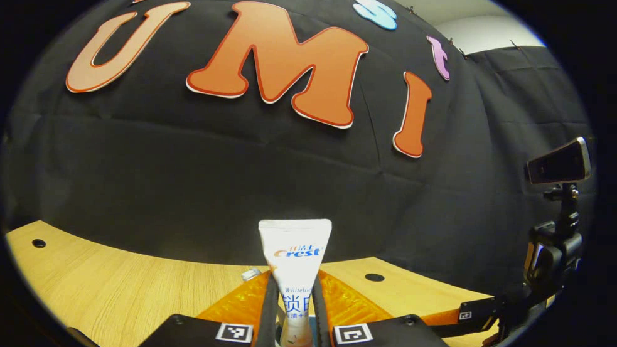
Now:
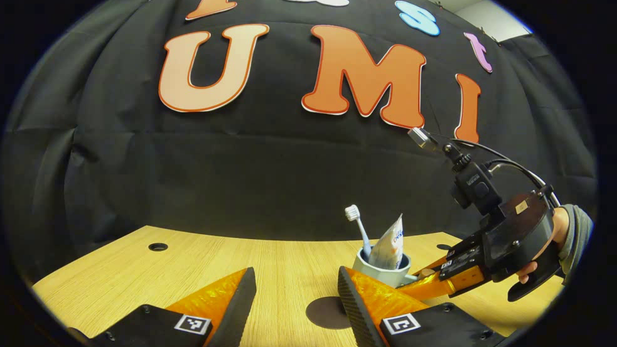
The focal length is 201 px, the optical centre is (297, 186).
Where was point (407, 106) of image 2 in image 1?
[332, 96]
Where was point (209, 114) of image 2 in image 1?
[92, 95]
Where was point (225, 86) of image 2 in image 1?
[115, 64]
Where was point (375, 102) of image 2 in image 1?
[286, 86]
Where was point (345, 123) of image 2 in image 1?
[242, 110]
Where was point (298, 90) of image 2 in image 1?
[189, 67]
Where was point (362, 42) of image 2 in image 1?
[290, 20]
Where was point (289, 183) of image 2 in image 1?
[159, 185]
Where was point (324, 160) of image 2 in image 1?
[204, 158]
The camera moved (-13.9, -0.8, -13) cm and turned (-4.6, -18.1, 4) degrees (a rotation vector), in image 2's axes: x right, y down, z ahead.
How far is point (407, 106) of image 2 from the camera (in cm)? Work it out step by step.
Match in image 1: (332, 96)
Lens distortion: too large to triangulate
Depth by eye ≈ 48.6 cm
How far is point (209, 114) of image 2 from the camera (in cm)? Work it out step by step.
Match in image 1: (92, 95)
Lens distortion: too large to triangulate
Depth by eye ≈ 43.8 cm
